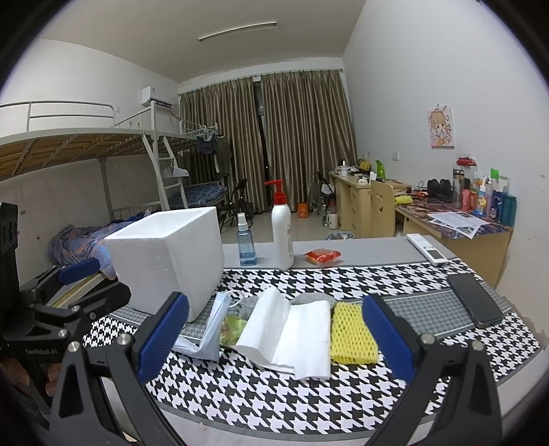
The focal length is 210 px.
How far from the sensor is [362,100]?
101.07 inches

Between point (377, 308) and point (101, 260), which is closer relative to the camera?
point (377, 308)

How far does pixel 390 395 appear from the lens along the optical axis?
0.160 metres

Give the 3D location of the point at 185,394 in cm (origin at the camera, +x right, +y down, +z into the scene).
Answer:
(-11.1, 20.1, 18.7)

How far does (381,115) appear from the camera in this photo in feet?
6.775

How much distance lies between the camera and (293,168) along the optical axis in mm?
3727

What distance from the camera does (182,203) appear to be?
9.887 ft

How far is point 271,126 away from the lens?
3518 millimetres

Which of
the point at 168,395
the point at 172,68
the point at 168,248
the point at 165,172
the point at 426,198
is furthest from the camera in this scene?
the point at 172,68

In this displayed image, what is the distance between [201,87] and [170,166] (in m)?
2.638

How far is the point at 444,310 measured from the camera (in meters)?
0.259

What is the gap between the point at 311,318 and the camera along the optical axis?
0.270 m

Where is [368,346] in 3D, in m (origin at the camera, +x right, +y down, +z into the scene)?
(0.122, 0.148, 0.226)

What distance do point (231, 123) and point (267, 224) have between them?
6.866 feet

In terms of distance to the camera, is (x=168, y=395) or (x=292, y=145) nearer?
(x=168, y=395)

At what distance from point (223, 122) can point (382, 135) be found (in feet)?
9.355

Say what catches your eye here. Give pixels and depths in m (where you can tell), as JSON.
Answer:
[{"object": "white remote", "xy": [426, 248], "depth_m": 0.444}, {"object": "red snack packet", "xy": [322, 257], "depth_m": 0.472}, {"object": "blue spray bottle", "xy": [246, 245], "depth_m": 0.503}, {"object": "dark phone", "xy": [475, 298]}, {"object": "bunk bed", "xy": [86, 143]}, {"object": "white pump bottle", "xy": [281, 233], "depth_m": 0.446}]

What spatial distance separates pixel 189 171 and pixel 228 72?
86.69 inches
